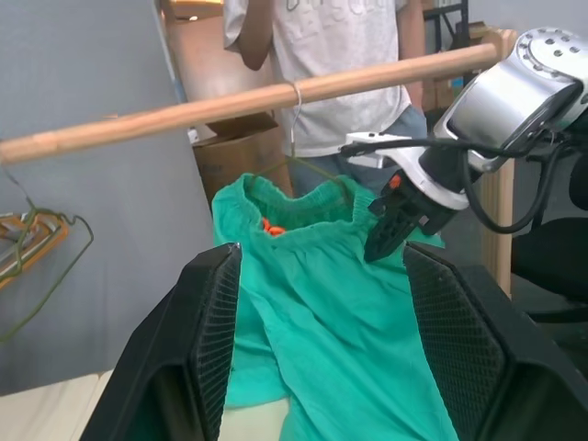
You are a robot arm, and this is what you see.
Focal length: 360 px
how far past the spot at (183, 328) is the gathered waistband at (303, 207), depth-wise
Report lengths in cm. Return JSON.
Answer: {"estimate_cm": 37.2}
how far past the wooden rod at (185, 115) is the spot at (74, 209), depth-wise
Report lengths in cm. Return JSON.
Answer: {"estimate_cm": 20.3}
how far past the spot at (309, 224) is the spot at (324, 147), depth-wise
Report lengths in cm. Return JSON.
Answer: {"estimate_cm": 48.5}
